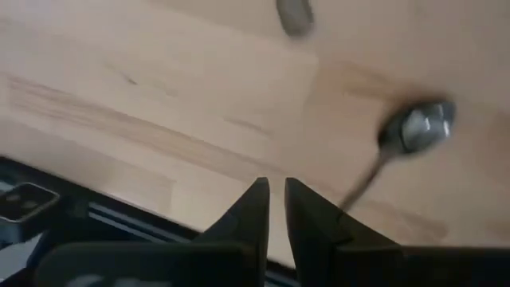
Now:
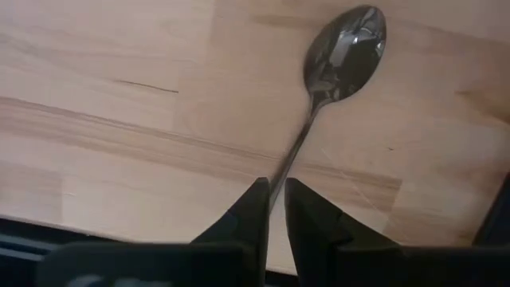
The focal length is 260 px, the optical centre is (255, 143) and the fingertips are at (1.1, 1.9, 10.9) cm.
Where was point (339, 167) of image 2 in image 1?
[396, 209]
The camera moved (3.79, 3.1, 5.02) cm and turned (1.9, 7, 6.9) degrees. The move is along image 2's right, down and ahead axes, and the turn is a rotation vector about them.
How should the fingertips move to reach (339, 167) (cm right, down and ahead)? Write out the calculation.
In image 1: (396, 209)
Lens distortion: small
Corrected for the turn = (396, 209) rotated by (-1.9, -7, -6.9) degrees = (365, 199)
Disparity in y = 199 - 167 = 32 px
Pixels from centre = 199 - 143 = 56 px
Depth = (focal length * move down - pixels from centre * move ahead) / disparity = (260 * 3.1 - 56 * 5.02) / 32 = (806 - 281.12) / 32 = 524.88 / 32 = 16.4 cm
Right of the camera = (x - centre x) * depth / focal length = (339 - 255) * 16.4 / 260 = 5.3 cm
Down from the camera = (y - centre y) * depth / focal length = (167 - 143) * 16.4 / 260 = 1.5 cm
Offset = (right, down, depth) - fingertips = (5.3, 1.5, 16.4) - (1.1, 1.9, 10.9) = (4.2, -0.4, 5.5) cm
Between the fingers? no
